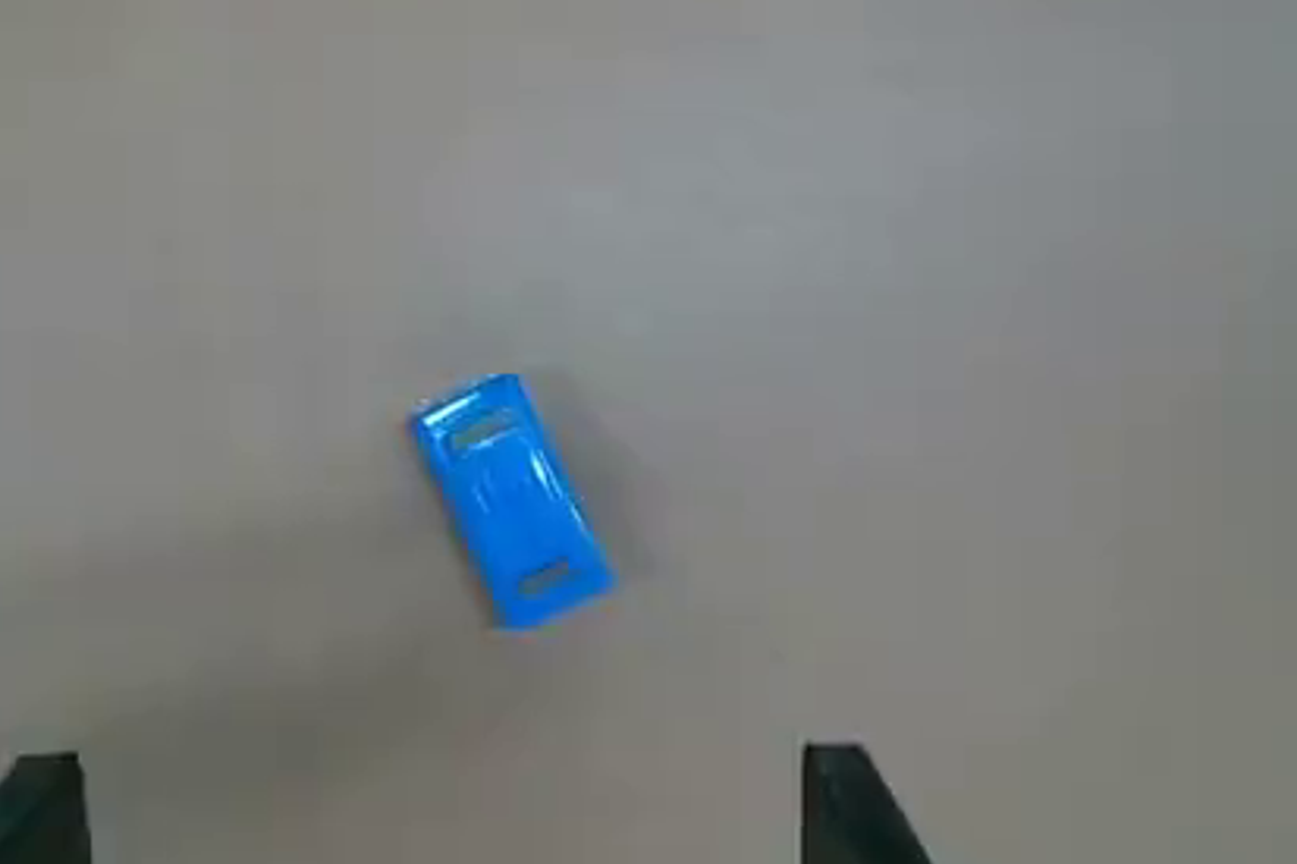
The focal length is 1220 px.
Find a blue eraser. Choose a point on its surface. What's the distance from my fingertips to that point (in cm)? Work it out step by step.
Where the fingertips would meet: at (455, 755), depth ≈ 15.6 cm
Blue eraser: at (488, 447), depth ≈ 54.1 cm
Ahead = object depth - fingertip depth = 54.1 - 15.6 = 38.5 cm
Right of the fingertips ≈ -0.6 cm
Down from the fingertips ≈ -0.2 cm
Distance = √(ahead² + right² + down²) = √(38.5² + (-0.6)² + (-0.2)²) = 38.5 cm
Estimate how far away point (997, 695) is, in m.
0.571
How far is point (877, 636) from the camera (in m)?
0.572
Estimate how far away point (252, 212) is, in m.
0.576
